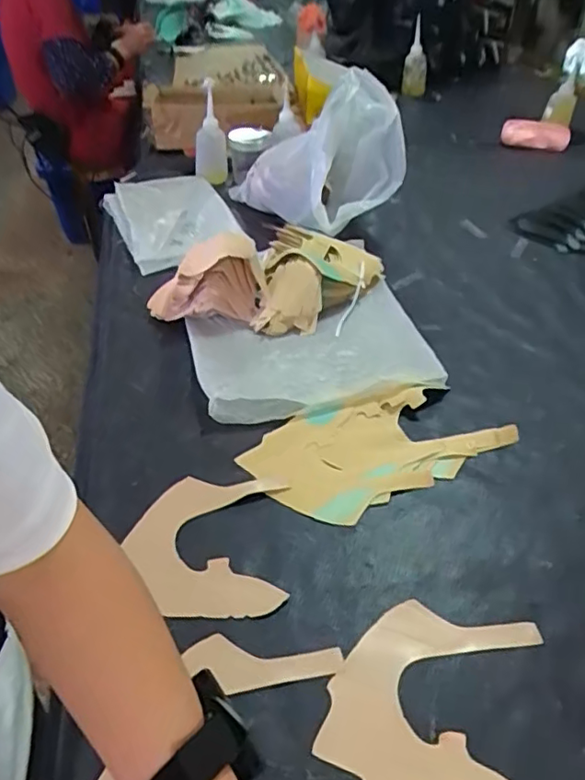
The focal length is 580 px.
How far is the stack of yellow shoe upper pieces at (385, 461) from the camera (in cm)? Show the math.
Opposite edges: (237, 463), (517, 431)
Actual span: about 30.7 cm
Apparent span = sqrt((517 - 237)^2 + (463 - 431)^2) = 282 px
Distance = focal length * actual span / apparent span = 580 * 30.7 / 282 = 63.1 cm
